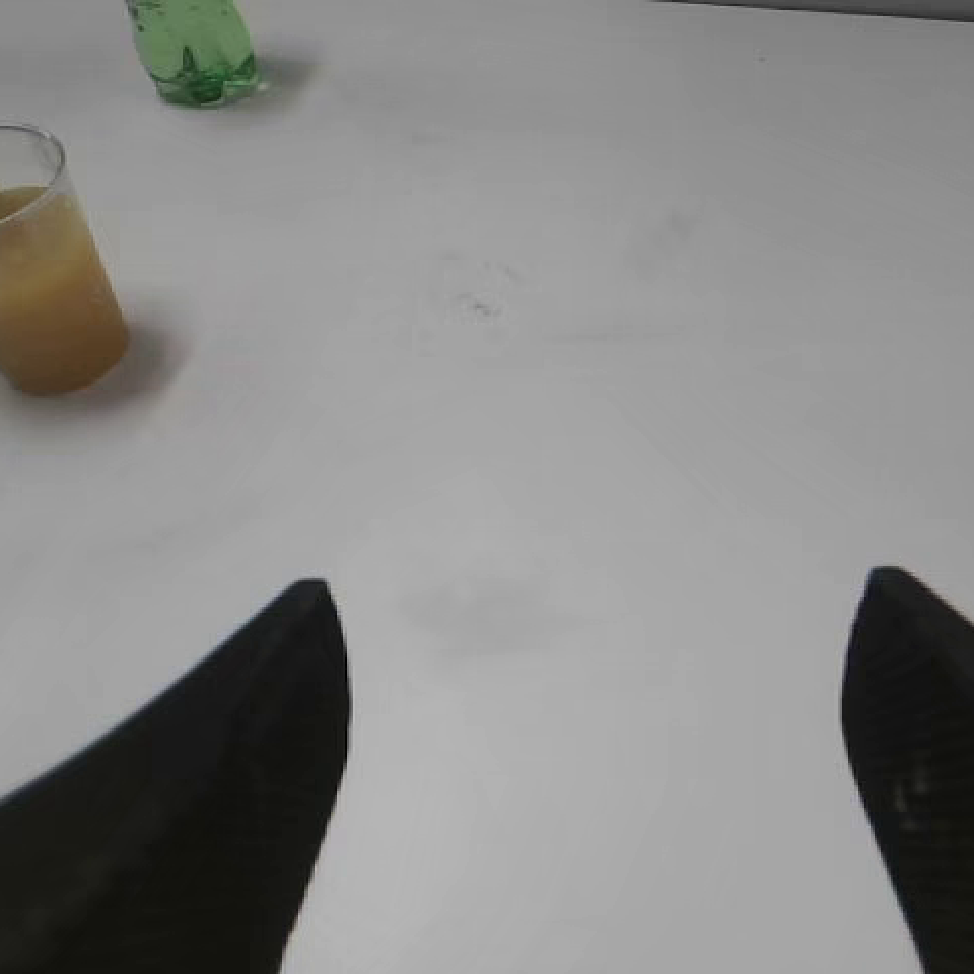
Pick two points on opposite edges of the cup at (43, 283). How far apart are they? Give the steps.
True size ≈ 10.8 cm
Endpoints: (43, 130), (43, 394)
Apparent size = 394 - 130 = 264 px
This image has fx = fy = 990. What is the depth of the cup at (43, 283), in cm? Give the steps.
Distance from the camera = focal length × true size / apparent size = 990 × 10.8 / 264 = 40.5 cm
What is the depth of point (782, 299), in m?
0.463
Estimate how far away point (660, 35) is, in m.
0.612
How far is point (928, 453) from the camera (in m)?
0.403
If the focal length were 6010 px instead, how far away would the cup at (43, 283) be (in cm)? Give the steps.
Distance from the camera = focal length × true size / apparent size = 6010 × 10.8 / 264 = 245.9 cm
